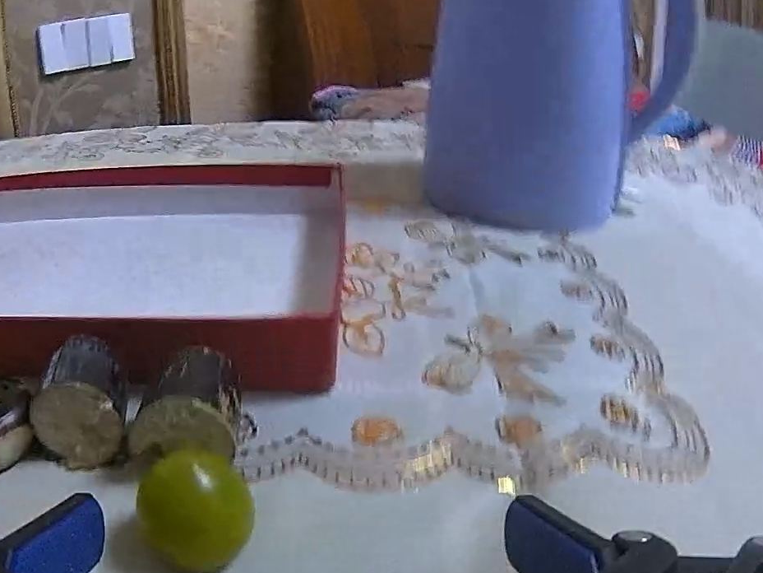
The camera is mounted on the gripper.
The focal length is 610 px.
Edge to edge, the green fruit at pixel (196, 505) spans 33 mm.
The nearer to the camera, of the tall pale-blue plastic kettle and the green fruit at pixel (196, 505), is the green fruit.
Measured in 3D, the distance from the tall pale-blue plastic kettle at pixel (534, 127) to the green fruit at pixel (196, 505) is 320 mm.
